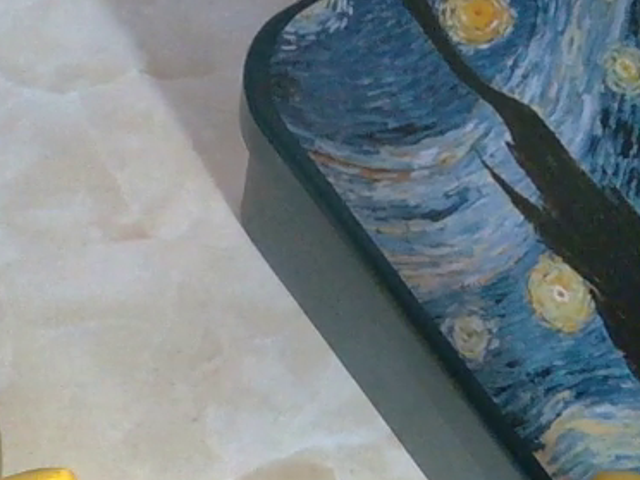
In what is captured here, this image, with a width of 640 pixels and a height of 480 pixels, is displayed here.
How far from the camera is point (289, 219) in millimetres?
121

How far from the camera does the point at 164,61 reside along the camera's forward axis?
18.2 cm

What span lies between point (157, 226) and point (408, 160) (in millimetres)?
86

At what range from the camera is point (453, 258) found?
102 millimetres

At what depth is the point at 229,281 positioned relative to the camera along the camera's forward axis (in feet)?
0.557

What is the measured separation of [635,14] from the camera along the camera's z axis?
11.7cm

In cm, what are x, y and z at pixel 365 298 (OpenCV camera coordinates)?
(0.7, 1.0, 11.0)

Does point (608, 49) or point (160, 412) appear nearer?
point (608, 49)

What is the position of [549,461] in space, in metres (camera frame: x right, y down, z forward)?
(0.033, 0.032, 0.097)

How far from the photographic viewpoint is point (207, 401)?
162mm

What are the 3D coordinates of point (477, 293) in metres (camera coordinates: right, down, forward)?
(0.024, 0.008, 0.101)

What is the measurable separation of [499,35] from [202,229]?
0.090 metres

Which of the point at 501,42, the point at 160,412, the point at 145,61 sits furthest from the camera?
the point at 145,61

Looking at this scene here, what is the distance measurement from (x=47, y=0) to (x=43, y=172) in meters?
0.048

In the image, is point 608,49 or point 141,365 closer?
point 608,49

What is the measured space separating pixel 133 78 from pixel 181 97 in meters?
0.013

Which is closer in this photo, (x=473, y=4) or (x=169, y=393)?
(x=473, y=4)

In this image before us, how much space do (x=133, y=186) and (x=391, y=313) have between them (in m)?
0.094

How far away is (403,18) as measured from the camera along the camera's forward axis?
0.359 ft

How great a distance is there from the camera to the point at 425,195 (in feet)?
0.340

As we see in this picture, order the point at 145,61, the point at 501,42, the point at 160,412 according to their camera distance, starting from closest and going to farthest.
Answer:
the point at 501,42 → the point at 160,412 → the point at 145,61

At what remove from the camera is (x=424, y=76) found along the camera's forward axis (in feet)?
0.353
